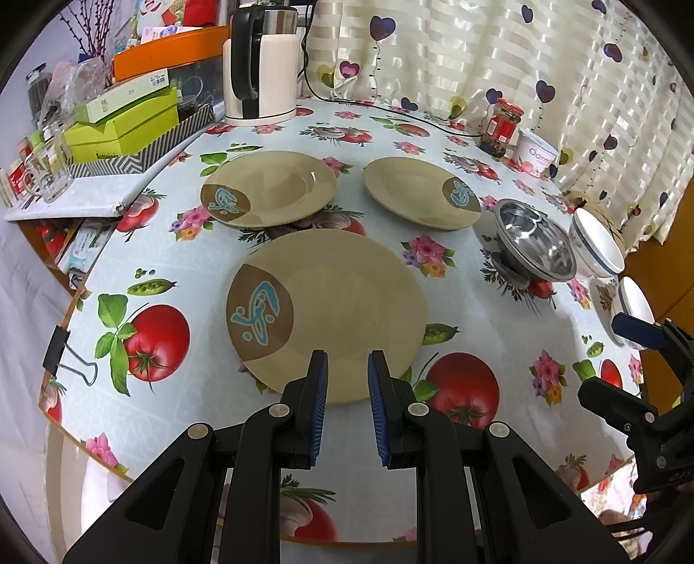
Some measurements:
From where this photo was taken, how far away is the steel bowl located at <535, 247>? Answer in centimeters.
The camera is 28.6 centimeters from the steel bowl located at <535, 247>.
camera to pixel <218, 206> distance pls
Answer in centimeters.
Estimated at 23.5 centimeters.
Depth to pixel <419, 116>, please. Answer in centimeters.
I'd estimate 53.6 centimeters.
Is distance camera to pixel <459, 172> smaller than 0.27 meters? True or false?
false
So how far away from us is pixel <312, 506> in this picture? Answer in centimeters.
That's 12.5 centimeters.
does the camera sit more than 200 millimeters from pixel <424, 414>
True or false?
false
